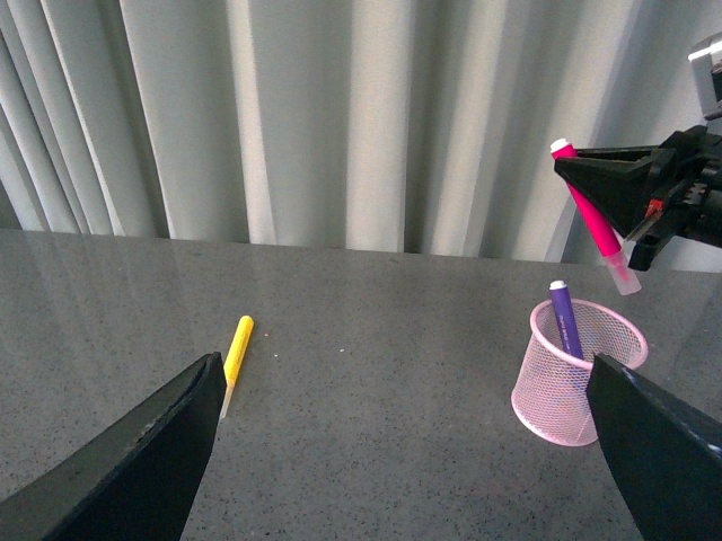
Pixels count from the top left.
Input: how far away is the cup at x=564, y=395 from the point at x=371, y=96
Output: Around 393 mm.
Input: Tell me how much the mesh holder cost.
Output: Can't tell its price from the photo.
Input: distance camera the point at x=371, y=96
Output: Around 542 mm.
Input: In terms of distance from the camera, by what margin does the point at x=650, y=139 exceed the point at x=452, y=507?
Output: Around 248 mm.
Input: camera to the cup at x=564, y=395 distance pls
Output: Around 356 mm.
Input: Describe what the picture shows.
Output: A black robot gripper holds a pink marker above a pink mesh cup with a purple marker in it, while a yellow marker lies on a dark gray speckled surface in front of a pale curtain.
